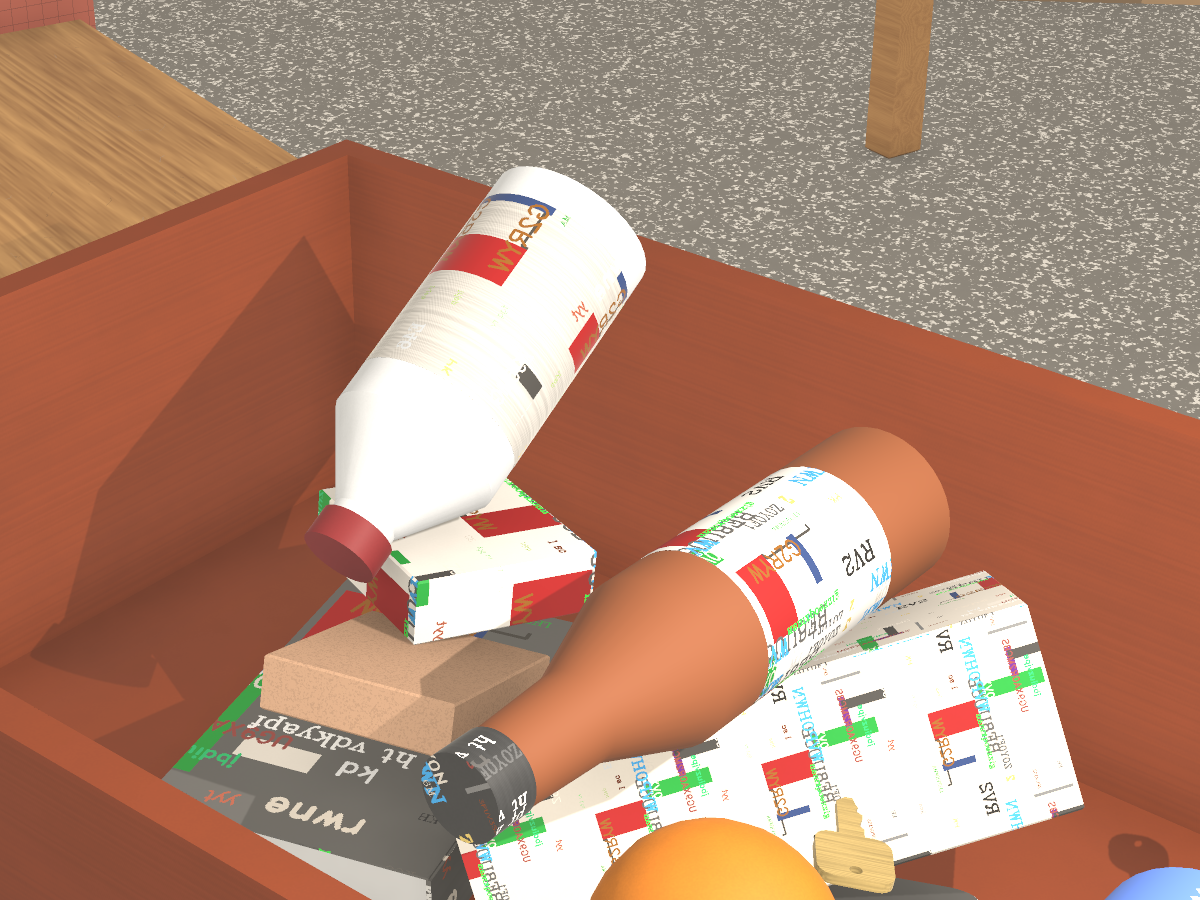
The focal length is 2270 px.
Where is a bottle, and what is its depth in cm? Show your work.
Position in the image: (474, 364)
Edge pixels: (332, 568), (592, 192)
Size in the image = √((592 - 332)² + (568 - 192)²) = 457 px
Actual size ≈ 17.6 cm
Distance from the camera = focal length · actual size / size in the image = 2270 · 17.6 / 457 = 87.4 cm
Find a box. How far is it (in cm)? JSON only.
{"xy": [481, 570], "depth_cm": 84.0}
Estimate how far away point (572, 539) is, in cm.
87.1
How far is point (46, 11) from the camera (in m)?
1.711
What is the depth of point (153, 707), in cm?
94.8
